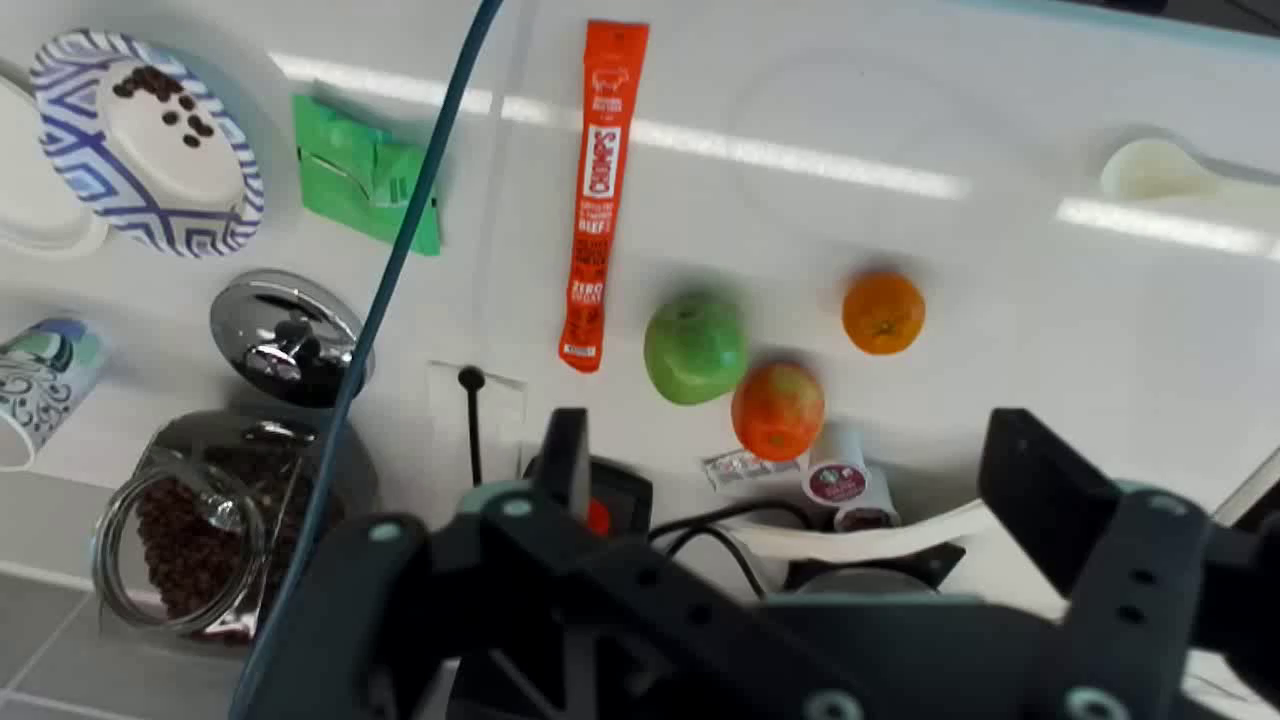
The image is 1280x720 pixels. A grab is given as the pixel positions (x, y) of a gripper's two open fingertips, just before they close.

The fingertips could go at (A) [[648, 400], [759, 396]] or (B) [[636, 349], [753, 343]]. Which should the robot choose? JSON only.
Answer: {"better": "B", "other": "misses"}

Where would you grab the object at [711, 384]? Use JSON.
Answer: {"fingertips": [[630, 338], [760, 358]]}

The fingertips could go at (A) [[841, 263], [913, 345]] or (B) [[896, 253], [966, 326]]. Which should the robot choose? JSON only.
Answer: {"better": "A", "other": "slips"}

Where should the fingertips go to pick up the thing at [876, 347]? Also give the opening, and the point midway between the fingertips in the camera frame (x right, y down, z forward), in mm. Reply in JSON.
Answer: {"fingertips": [[828, 313], [939, 293]], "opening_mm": 70, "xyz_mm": [156, -39, 481]}

